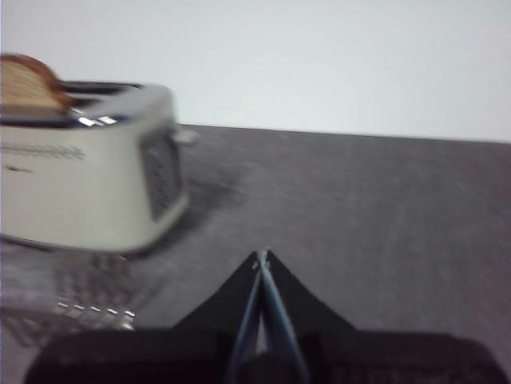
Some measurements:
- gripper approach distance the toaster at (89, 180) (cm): 24.2
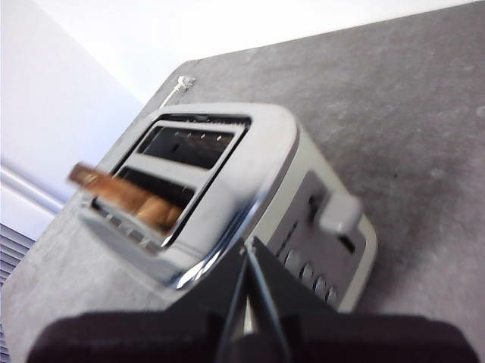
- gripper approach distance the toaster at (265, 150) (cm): 11.1
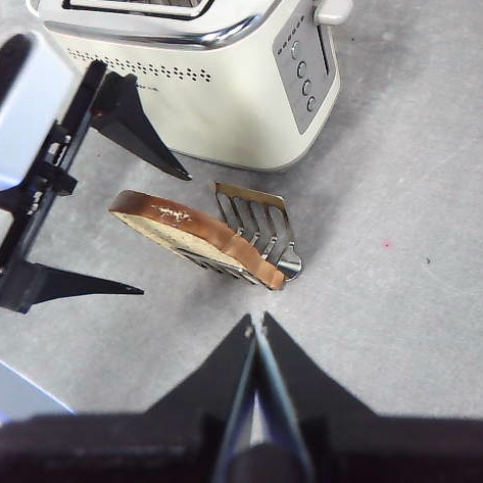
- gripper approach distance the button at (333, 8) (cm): 30.7
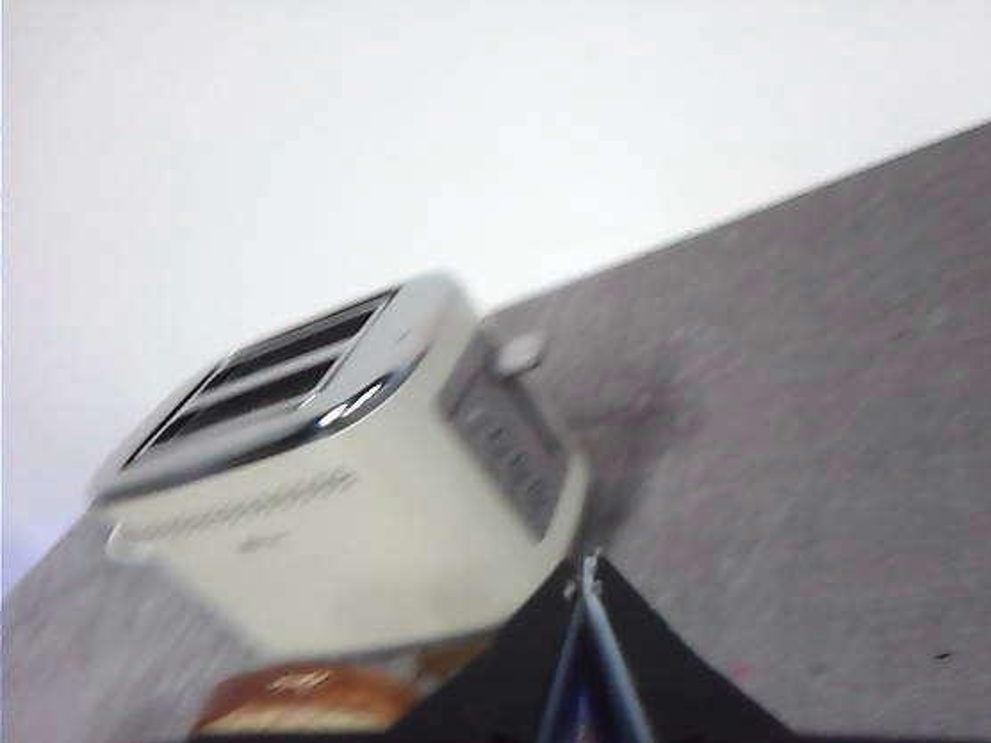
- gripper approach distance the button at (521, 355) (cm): 31.8
